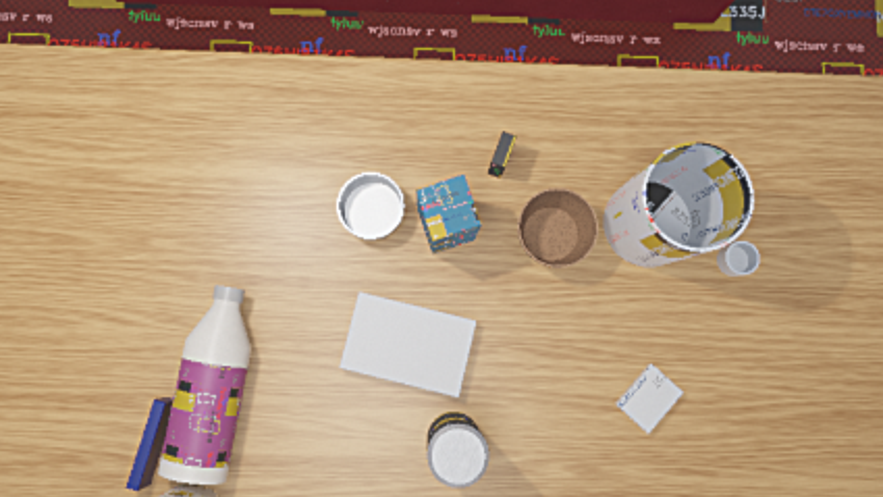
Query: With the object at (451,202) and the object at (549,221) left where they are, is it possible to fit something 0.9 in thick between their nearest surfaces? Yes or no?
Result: yes
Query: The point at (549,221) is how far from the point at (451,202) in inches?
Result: 6.0
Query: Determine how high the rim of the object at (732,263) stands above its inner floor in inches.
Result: 0.9
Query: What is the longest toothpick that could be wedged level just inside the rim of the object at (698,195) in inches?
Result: 3.5
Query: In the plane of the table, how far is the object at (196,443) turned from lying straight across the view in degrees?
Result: 81
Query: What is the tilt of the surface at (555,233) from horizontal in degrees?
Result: 0
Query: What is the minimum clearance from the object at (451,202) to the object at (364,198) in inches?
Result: 0.5
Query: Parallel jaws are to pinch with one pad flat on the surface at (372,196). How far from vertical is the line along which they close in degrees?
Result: 1
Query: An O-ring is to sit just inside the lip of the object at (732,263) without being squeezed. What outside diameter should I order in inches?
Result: 1.2
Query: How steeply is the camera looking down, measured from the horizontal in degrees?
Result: 84
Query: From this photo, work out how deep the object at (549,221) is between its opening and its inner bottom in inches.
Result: 2.0
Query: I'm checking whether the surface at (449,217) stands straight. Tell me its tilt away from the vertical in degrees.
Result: 90
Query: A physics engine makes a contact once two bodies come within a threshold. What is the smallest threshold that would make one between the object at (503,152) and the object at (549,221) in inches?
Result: 1.5
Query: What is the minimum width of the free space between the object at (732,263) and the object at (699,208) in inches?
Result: 1.3
